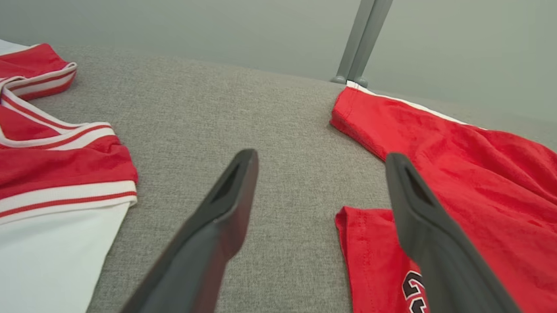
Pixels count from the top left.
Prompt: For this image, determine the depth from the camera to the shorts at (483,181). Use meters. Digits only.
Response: 0.28

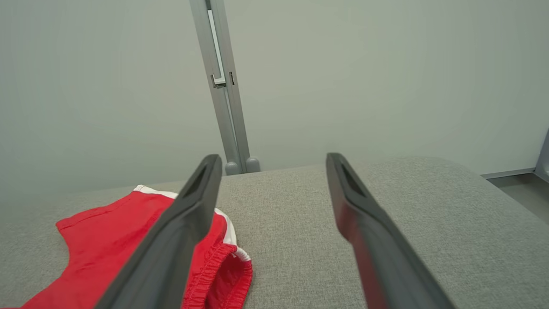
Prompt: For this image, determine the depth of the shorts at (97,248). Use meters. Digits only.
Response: 0.29

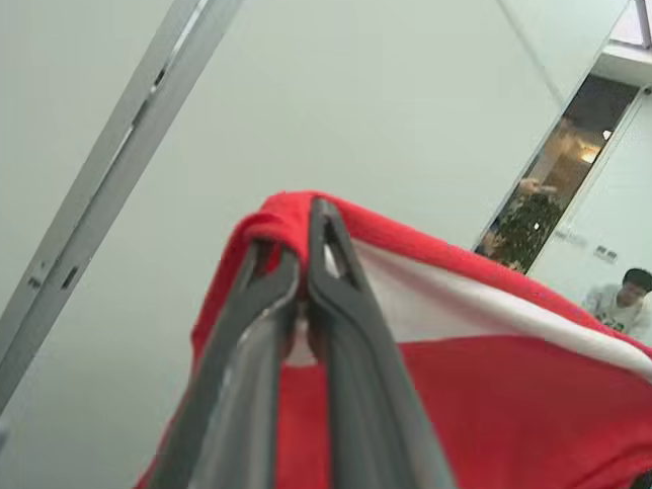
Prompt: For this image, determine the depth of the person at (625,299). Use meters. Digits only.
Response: 2.30

